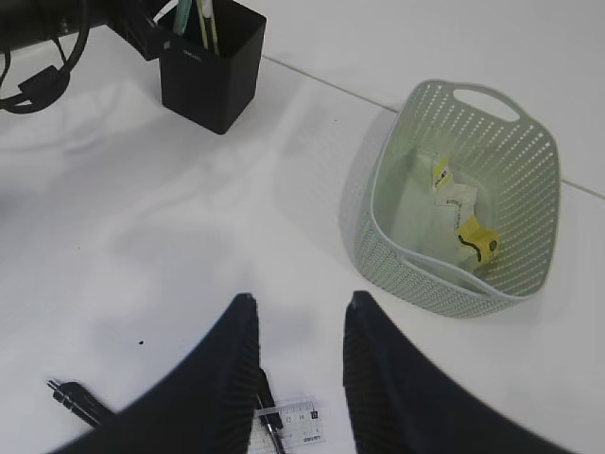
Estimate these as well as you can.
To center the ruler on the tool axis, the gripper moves 0 inches to the right and 8 inches down.
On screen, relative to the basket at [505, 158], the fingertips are lower.
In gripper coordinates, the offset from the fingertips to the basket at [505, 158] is 9 inches to the right, 3 inches down and 14 inches forward.
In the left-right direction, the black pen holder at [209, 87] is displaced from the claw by 3 inches to the left.
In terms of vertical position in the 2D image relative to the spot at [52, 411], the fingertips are further up.
